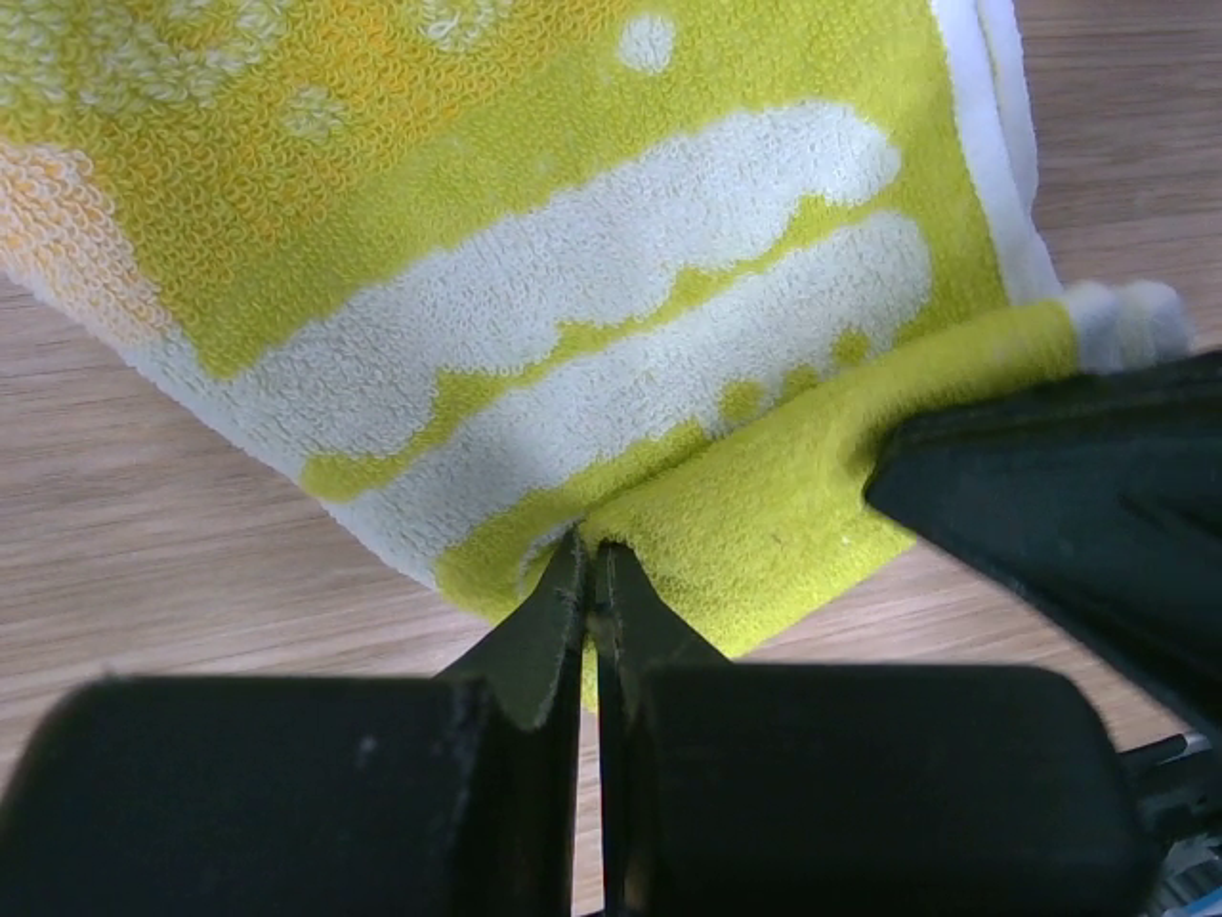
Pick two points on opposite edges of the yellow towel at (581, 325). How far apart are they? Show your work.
True size ≈ 14.6 cm
Edges: (88, 325), (1085, 325)
Apparent size = 1085 - 88 = 997 px
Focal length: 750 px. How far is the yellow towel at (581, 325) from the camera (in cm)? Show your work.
Depth = focal length * true size / apparent size = 750 * 14.6 / 997 = 11.0 cm
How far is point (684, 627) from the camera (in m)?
0.097
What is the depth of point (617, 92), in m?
0.106
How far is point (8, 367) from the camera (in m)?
0.113
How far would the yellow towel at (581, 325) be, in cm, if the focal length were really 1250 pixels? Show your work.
Depth = focal length * true size / apparent size = 1250 * 14.6 / 997 = 18.3 cm
